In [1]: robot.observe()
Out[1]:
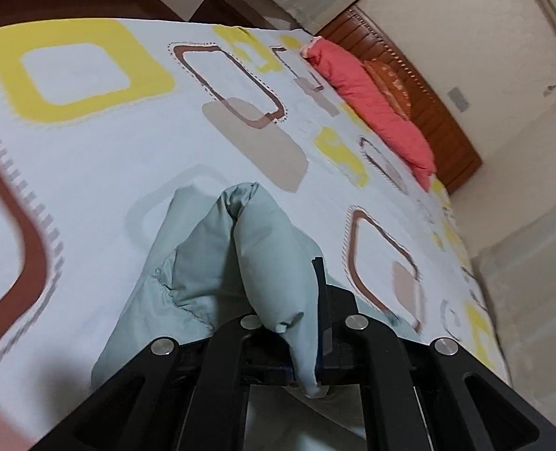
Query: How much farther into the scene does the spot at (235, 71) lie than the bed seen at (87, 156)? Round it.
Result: 0.32 m
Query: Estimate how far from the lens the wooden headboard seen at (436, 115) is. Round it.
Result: 1.49 m
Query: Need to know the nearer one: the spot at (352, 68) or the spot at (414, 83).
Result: the spot at (352, 68)
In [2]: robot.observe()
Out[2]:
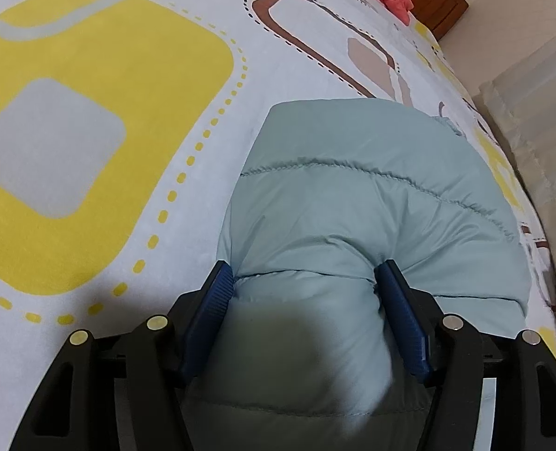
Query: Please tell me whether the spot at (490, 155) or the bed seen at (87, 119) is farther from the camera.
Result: the spot at (490, 155)
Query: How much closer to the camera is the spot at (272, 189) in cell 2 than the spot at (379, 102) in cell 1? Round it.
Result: 1.04 m
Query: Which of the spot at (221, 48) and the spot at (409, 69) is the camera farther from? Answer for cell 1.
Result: the spot at (409, 69)
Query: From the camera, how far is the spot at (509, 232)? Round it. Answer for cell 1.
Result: 1.06 m
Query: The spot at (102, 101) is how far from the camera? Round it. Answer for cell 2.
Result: 0.11 m
